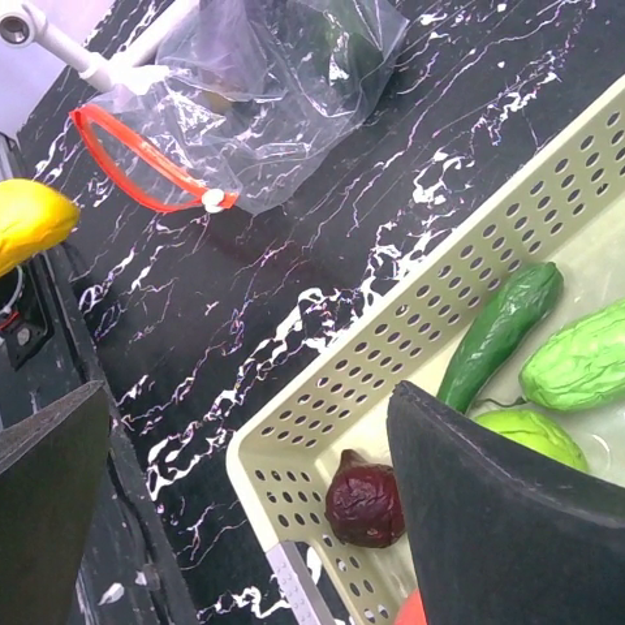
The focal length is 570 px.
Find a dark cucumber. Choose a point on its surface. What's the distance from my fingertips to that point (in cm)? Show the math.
Where the fingertips would meet: pixel (247, 390), depth: about 14.9 cm
Dark cucumber: pixel (499, 332), depth: about 30.7 cm
Forward = object depth - fingertip depth = 30.7 - 14.9 = 15.8 cm
Right of the fingertips: about 13.5 cm
Down from the fingertips: about -1.1 cm
Total distance = sqrt(forward^2 + right^2 + down^2) = sqrt(15.8^2 + 13.5^2 + (-1.1)^2) = 20.8 cm
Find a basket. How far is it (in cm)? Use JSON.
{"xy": [431, 293], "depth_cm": 30.2}
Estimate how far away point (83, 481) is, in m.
0.12
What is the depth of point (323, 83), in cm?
42.7
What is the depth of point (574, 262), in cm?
32.0
